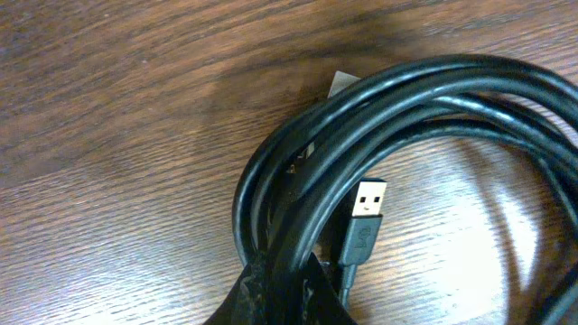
Query: Estimate how far point (329, 178) lies from point (225, 125) in the physical scene. Roughly is fine. Say it as you would aloud.
Result: five centimetres
Query: Is the camera closer to point (200, 272) than to point (358, 129)? Yes or no?
Result: no
Query: Camera-to-point (329, 178) range? Roughly is fine. Say it as you would aloud.
Result: eight centimetres
Query: How far is point (127, 257) from point (200, 272)? Roughly is fine. Say it as you would aloud.
Result: three centimetres
Query: Pick the nearer of point (286, 222) and point (225, 125).
Result: point (286, 222)
Query: What depth would a depth sensor at the camera report for point (90, 301)? Roughly is fine. Say it as you would aloud.
Result: eleven centimetres
